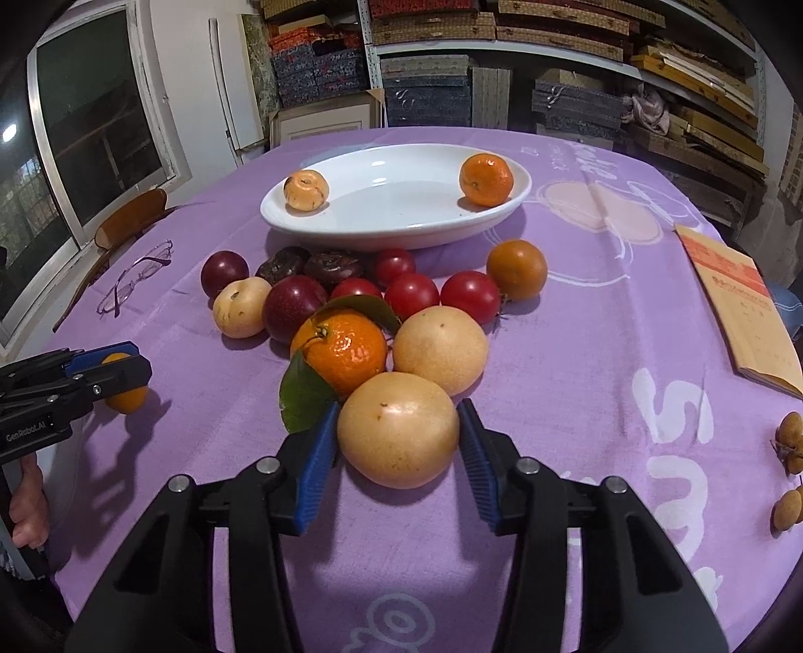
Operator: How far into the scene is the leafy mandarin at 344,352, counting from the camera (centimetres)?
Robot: 13.0 cm
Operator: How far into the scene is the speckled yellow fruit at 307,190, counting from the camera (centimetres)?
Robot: 27.3 cm
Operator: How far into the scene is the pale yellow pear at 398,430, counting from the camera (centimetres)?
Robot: 10.0 cm
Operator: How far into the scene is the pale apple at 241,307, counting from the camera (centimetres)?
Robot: 17.2 cm
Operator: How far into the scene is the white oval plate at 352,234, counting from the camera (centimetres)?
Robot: 18.4 cm
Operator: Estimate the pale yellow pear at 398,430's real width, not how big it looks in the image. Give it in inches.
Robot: 1.8 in
